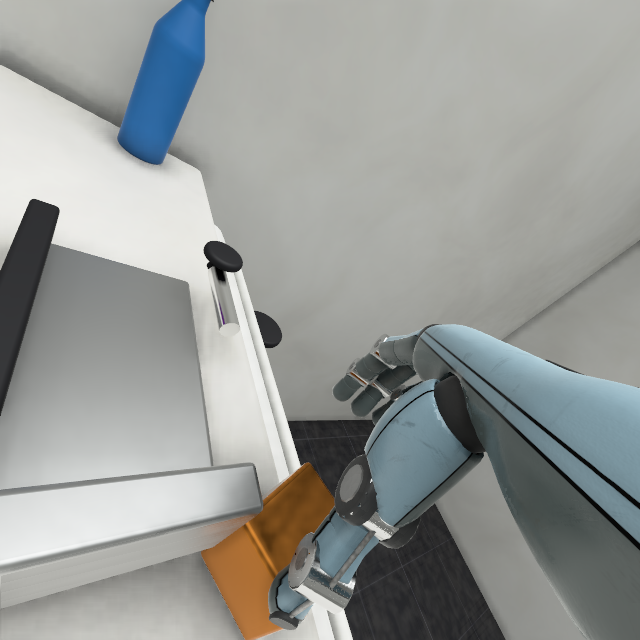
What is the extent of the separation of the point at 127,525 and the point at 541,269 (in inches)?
61.54

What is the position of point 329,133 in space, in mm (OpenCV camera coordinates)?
(18, -357, 601)

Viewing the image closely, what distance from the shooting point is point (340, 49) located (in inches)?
20.05

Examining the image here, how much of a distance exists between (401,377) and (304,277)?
0.664 metres

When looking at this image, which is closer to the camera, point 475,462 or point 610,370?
point 475,462

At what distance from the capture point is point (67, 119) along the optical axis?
1.279ft

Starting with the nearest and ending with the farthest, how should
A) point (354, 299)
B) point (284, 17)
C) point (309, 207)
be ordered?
1. point (284, 17)
2. point (309, 207)
3. point (354, 299)

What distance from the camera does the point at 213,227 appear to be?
437mm

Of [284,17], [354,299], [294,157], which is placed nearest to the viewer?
[284,17]

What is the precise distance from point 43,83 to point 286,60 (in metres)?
0.341

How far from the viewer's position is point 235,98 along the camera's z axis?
0.509 metres

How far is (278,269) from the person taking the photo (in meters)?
0.807

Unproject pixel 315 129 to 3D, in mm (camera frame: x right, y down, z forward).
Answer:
(-8, -356, 587)

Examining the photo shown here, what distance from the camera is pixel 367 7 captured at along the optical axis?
1.581 ft

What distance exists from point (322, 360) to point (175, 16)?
1.019 metres

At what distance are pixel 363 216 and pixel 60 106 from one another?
577mm

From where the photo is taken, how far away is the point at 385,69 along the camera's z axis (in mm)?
553

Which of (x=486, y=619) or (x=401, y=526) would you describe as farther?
(x=486, y=619)

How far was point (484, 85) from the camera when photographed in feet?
2.087

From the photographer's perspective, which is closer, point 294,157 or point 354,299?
point 294,157

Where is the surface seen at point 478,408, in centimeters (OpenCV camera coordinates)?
(4.3, 2.4, 8.5)

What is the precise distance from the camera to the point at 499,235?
1024 mm

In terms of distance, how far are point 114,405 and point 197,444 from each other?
0.054 meters
